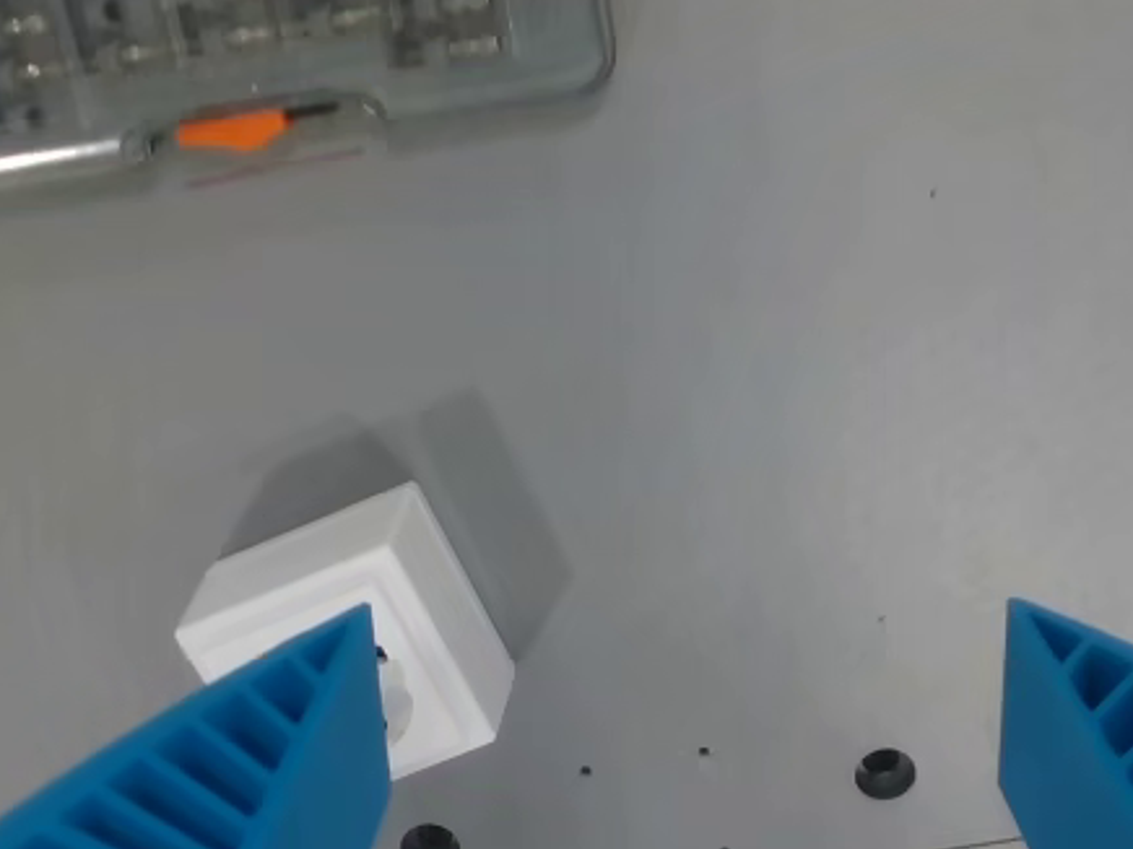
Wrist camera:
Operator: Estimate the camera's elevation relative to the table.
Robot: ~40.5 cm.
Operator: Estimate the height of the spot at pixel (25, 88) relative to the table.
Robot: ~1.7 cm.
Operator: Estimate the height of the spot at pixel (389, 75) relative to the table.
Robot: ~1.6 cm.
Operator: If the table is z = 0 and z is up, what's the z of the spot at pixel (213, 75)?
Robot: ~1.7 cm.
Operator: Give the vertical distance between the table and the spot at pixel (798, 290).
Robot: ~0.0 cm.
